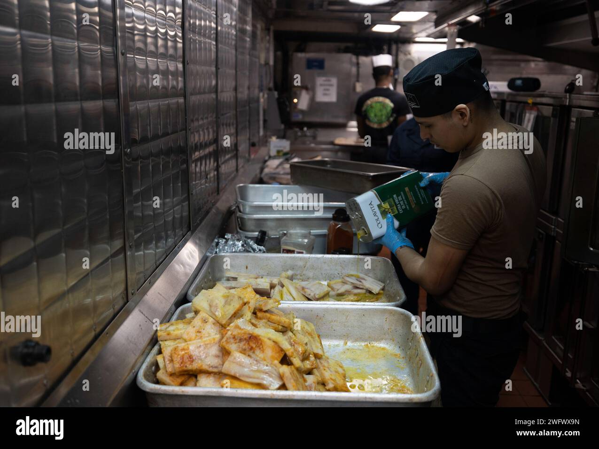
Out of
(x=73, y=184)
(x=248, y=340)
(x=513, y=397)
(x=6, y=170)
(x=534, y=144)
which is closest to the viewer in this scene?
(x=6, y=170)

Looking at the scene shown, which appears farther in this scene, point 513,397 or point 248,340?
point 513,397

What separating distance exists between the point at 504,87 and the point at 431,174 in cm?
487

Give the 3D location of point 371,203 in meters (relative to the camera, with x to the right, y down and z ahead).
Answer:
(0.30, -0.09, 2.23)

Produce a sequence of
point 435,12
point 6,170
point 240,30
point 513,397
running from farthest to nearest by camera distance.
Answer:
point 435,12, point 240,30, point 513,397, point 6,170

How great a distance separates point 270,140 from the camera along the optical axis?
21.5ft

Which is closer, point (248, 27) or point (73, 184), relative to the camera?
point (73, 184)

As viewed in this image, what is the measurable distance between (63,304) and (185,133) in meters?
1.31

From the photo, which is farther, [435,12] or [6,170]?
[435,12]

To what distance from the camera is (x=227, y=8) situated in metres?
3.62

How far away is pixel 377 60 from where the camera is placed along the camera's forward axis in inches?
251

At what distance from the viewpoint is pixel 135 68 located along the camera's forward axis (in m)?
1.64

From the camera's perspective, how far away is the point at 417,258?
78.3 inches

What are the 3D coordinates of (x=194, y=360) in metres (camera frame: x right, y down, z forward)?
(-0.28, 0.37, 1.43)

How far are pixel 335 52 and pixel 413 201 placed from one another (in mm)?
5815

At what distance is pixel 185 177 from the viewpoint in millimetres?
2370

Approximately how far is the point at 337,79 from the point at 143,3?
6.15 meters

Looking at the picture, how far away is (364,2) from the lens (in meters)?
4.29

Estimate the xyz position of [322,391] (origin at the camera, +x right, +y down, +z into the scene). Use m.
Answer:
(0.06, 0.45, 1.42)

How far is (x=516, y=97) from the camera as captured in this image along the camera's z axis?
13.4 feet

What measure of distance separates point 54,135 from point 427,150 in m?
3.02
